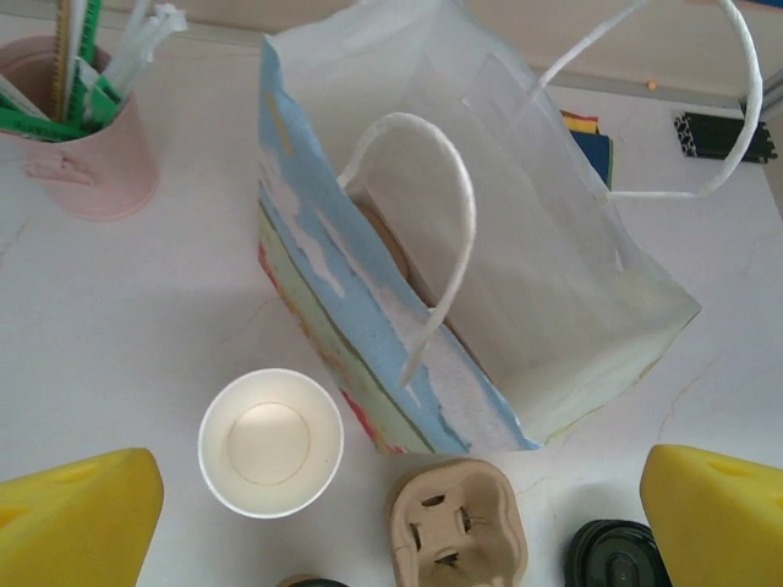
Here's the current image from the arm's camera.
How much does the wrist need to advance for the fingertips to be even with the bag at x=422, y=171?
A) 4 inches
B) 20 inches
C) 11 inches
D) 6 inches
Answer: C) 11 inches
Is the bag on the gripper's right or left side?
A) right
B) left
Answer: A) right
